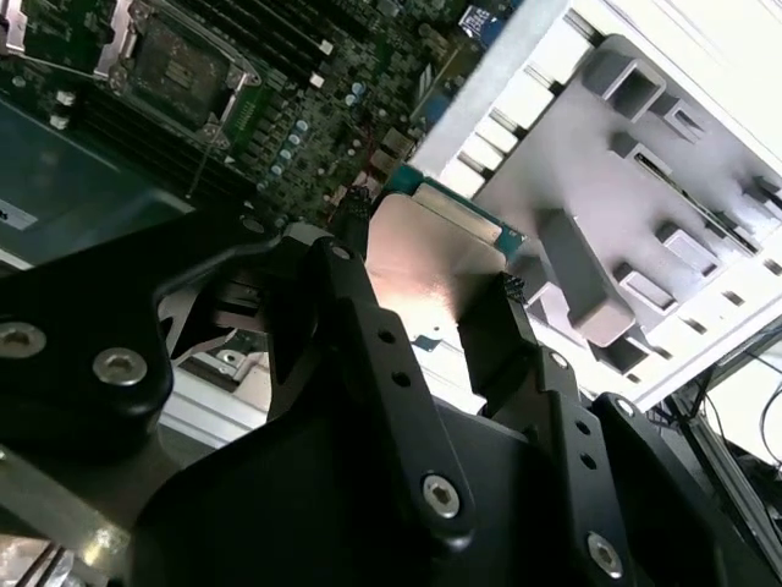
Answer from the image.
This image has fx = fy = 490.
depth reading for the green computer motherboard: 0.354 m
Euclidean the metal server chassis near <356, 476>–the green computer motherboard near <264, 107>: 0.339 m
